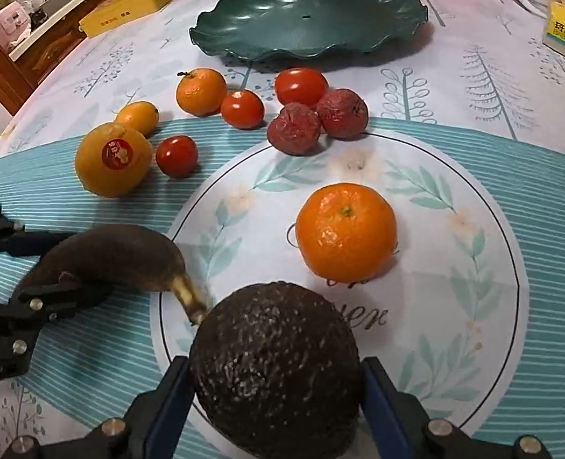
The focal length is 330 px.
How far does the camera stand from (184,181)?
8.21 inches

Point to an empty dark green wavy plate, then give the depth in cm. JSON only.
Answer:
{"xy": [306, 18], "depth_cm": 29.7}

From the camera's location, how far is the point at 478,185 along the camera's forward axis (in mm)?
168

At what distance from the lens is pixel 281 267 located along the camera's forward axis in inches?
6.45

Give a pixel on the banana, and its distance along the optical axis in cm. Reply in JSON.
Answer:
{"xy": [112, 250], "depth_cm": 15.8}

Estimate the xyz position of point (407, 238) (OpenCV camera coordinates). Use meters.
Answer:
(0.063, 0.003, 0.159)

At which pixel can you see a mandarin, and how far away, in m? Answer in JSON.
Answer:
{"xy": [345, 231], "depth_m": 0.131}

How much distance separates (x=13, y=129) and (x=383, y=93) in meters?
0.515

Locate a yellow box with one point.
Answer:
[124,8]

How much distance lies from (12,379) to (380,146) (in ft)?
0.979

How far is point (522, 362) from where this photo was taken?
0.379 feet

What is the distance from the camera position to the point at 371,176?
183mm

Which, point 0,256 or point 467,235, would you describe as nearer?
point 467,235

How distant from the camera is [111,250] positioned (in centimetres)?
15.8

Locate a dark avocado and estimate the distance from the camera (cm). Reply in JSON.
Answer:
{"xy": [274, 336], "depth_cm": 9.3}

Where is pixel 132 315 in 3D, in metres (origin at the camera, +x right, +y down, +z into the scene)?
(-0.084, 0.046, 0.165)

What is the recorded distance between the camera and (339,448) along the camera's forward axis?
0.300 ft

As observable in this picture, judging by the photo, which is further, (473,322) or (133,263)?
(133,263)

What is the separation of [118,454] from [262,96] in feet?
0.794

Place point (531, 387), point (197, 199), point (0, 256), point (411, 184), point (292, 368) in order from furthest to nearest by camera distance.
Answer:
point (0, 256)
point (197, 199)
point (411, 184)
point (531, 387)
point (292, 368)

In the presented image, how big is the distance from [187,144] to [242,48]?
0.448ft

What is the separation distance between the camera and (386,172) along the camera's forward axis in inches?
7.19
